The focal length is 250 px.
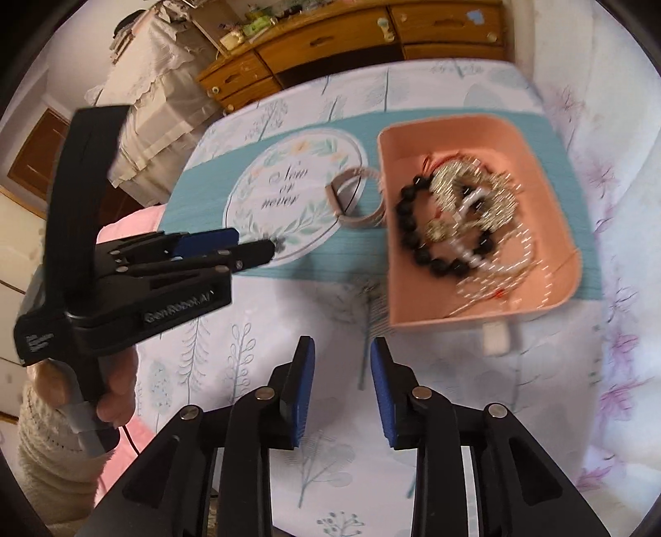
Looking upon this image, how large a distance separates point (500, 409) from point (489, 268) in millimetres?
132

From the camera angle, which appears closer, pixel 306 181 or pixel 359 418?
pixel 359 418

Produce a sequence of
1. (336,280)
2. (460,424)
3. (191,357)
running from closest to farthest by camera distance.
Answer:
(460,424) < (336,280) < (191,357)

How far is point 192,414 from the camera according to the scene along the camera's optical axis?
0.210ft

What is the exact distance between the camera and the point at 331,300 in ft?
0.712

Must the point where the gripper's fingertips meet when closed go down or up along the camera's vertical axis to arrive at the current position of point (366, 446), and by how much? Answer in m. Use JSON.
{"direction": "down", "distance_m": 0.091}

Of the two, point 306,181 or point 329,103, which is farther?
point 329,103

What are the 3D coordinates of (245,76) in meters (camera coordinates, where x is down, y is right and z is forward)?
(-0.840, -0.390, 0.710)

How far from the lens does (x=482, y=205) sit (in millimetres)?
170

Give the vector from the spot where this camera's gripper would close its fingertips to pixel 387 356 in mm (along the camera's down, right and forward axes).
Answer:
(-6, 18, -26)

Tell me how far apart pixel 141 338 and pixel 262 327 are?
158mm

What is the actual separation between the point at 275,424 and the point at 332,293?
0.508 ft

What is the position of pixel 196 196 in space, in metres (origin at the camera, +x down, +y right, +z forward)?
(-0.156, -0.258, 0.376)

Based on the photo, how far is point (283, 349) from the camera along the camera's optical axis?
0.725 ft

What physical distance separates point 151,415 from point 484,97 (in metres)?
0.663

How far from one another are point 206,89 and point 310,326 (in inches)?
46.97

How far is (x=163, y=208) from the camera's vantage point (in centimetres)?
71.9

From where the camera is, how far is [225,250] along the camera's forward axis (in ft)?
0.469

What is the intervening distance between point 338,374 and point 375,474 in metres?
0.092

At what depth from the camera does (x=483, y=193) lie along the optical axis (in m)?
0.168

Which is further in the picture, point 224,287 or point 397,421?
point 224,287

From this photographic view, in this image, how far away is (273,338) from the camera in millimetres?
228

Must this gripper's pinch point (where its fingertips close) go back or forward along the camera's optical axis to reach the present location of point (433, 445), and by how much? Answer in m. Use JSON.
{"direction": "back", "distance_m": 0.074}

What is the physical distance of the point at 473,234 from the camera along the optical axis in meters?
0.176

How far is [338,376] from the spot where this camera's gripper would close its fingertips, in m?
0.076

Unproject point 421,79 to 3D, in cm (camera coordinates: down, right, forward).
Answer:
(-30.2, 11.8, 26.8)

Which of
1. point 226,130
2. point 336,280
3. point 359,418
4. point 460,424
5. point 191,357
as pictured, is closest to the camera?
point 460,424
